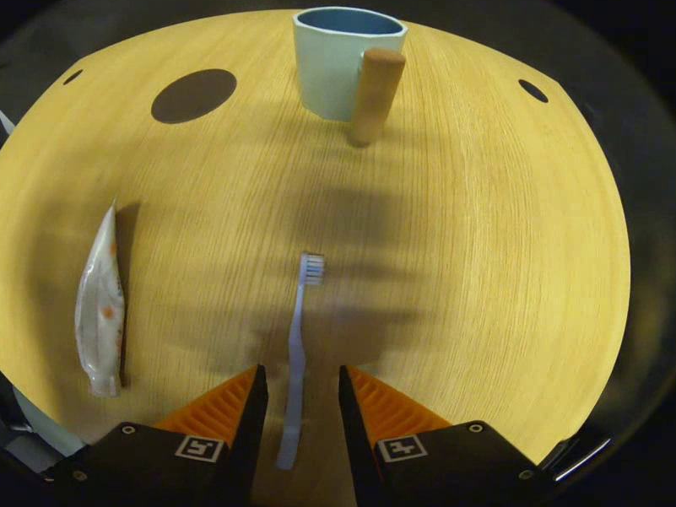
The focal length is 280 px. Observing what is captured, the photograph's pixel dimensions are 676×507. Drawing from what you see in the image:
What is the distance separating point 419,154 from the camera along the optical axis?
0.604 ft

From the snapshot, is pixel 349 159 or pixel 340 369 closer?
pixel 340 369

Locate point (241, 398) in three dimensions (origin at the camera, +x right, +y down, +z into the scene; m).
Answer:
(-0.040, 0.074, 0.098)

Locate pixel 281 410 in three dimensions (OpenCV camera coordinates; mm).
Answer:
(-31, 109, 137)

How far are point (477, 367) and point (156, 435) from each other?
0.185 meters

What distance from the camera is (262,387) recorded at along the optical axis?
0.116 m

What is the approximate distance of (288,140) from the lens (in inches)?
6.93

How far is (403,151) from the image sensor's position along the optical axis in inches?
7.23

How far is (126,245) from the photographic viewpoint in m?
0.147

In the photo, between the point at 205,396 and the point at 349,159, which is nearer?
the point at 205,396

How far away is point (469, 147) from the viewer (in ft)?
0.633

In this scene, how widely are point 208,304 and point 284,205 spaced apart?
0.085m

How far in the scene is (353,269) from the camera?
16.0cm

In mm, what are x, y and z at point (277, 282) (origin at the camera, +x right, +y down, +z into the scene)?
(-35, 19, 154)

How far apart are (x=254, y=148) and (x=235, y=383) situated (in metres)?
0.170

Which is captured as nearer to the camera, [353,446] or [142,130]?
[353,446]

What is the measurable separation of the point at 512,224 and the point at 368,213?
0.392ft

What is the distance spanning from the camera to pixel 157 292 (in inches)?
5.65

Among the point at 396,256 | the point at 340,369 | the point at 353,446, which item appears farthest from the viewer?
the point at 396,256

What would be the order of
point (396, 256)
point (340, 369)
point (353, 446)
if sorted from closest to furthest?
point (353, 446)
point (340, 369)
point (396, 256)

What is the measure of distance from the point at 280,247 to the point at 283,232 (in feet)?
0.036

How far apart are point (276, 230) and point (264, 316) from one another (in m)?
0.059

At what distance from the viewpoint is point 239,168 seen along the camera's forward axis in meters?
0.168
